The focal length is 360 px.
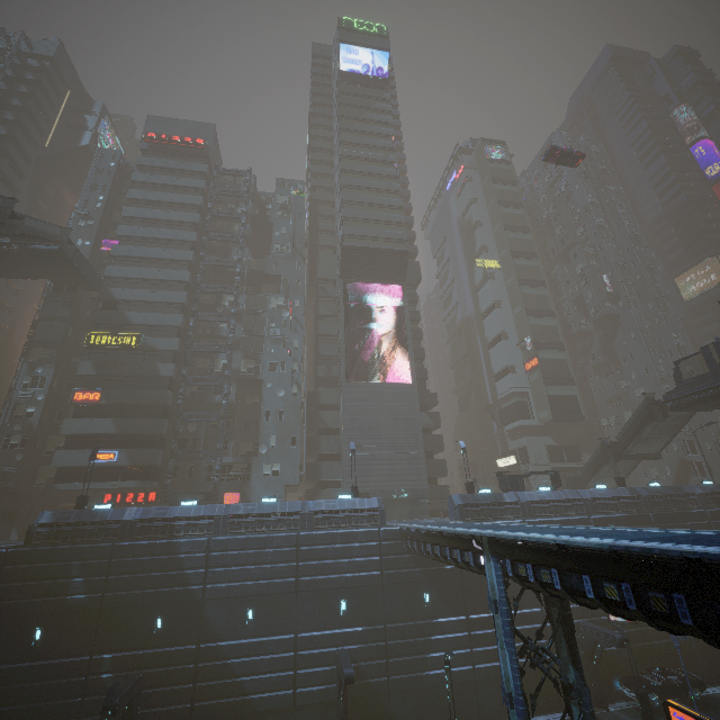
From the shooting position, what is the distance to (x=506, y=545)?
44.6ft

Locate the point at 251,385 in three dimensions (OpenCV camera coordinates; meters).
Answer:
(-13.47, 3.14, 44.66)

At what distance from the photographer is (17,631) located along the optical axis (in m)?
21.3

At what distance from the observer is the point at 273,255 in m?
49.8

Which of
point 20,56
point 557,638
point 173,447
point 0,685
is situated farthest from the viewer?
point 20,56

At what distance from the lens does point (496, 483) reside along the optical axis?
198 ft

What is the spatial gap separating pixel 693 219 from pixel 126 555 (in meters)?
109

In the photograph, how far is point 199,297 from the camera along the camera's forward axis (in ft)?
144

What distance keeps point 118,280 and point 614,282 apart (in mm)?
75113

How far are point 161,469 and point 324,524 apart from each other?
20.5 metres

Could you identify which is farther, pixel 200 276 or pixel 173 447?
pixel 200 276

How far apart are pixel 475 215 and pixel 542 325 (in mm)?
26247

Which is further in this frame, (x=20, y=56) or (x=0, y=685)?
(x=20, y=56)

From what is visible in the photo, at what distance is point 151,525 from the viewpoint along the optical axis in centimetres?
2497

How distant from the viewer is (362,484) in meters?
38.6

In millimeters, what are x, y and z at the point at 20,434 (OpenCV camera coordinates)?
(-32800, 7234, 34812)

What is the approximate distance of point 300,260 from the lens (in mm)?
50312

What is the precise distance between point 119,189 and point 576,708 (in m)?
65.9

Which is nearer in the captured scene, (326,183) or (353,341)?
(326,183)

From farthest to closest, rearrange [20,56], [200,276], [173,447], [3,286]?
[20,56] → [3,286] → [200,276] → [173,447]

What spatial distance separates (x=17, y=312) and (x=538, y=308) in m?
78.3

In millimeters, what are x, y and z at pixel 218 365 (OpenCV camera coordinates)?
(-16680, 598, 42531)

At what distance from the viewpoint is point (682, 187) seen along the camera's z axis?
78.6 meters
